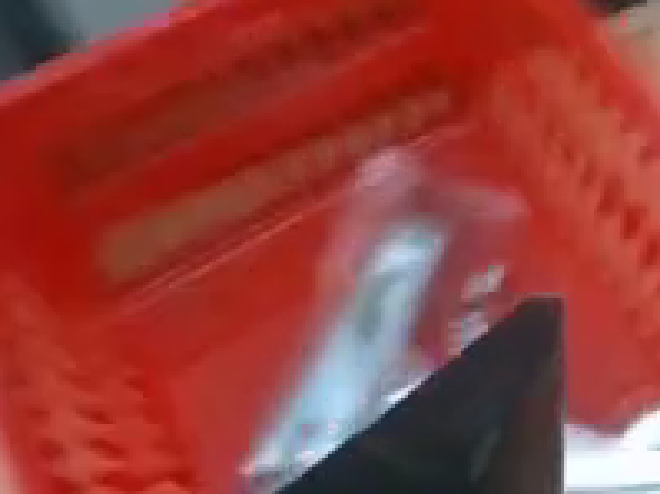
Distance of the surface at x=237, y=41 from the lens (millimeters)? Roughly is fine. Digits only.
206
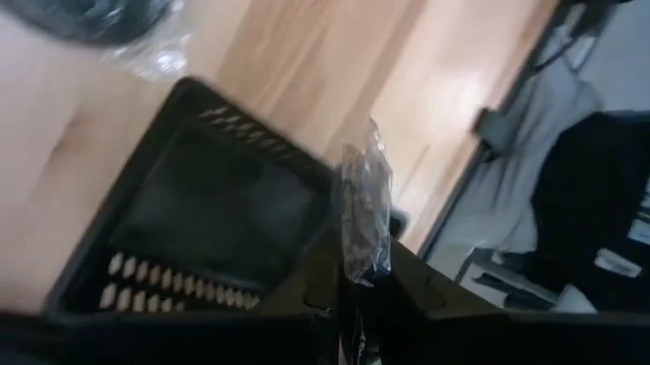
Distance of the surface at x=605, y=250 from the lens (millimeters)? Roughly is fine. Digits only.
642
